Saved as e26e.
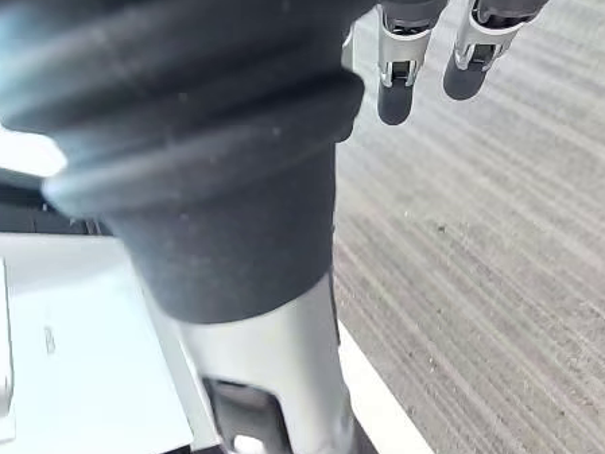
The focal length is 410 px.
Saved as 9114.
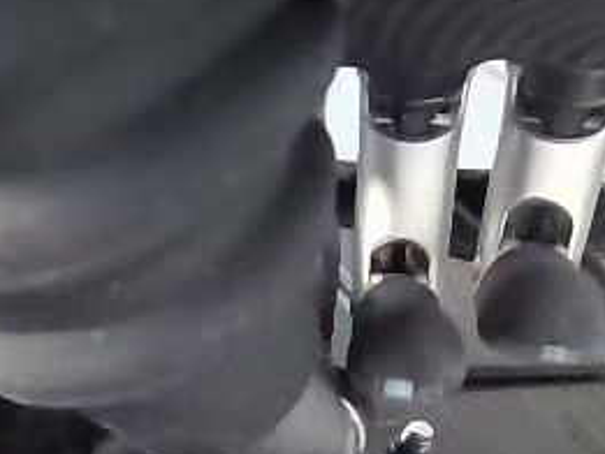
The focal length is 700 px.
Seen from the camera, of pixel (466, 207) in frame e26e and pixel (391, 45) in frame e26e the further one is pixel (466, 207) in frame e26e.
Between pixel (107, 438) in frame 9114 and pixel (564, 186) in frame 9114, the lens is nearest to pixel (107, 438) in frame 9114.
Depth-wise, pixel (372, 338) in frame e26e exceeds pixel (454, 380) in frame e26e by 89 millimetres.
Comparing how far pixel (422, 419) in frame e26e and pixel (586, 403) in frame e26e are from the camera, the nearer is pixel (586, 403) in frame e26e.
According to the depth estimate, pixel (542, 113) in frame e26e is 561 millimetres from the camera.
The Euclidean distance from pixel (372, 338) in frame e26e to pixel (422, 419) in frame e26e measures 131 millimetres.
